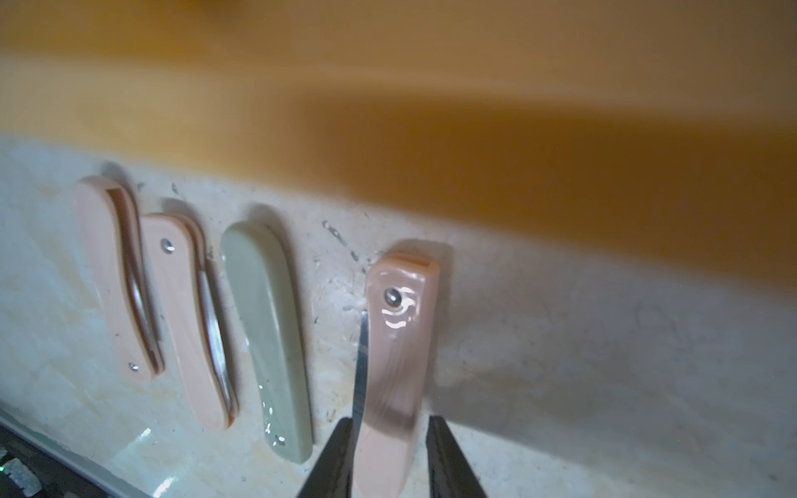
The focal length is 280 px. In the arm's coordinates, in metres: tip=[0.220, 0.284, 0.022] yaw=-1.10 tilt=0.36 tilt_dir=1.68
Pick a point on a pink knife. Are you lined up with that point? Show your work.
Pink knife: at (396, 354)
Spot straight below the gripper: (394, 418)
Gap right in the image ≈ 0.001 m
Gap up in the image ≈ 0.026 m
Image right, in the arm's axes = (cos(yaw), sin(yaw)) = (cos(-1.10), sin(-1.10)) = (0.454, -0.891)
Image up, in the arm's axes = (-sin(yaw), cos(yaw)) = (0.891, 0.454)
Move = gap right · image right + gap up · image up = 0.001 · (0.454, -0.891) + 0.026 · (0.891, 0.454) = (0.024, 0.011) m
Target = tip + move = (0.220, 0.284) + (0.024, 0.011) = (0.244, 0.295) m
Length of the move = √(0.024² + 0.011²) = 0.026 m
Lined up (within 0.02 m)? 0.026 ≥ 0.02, so no
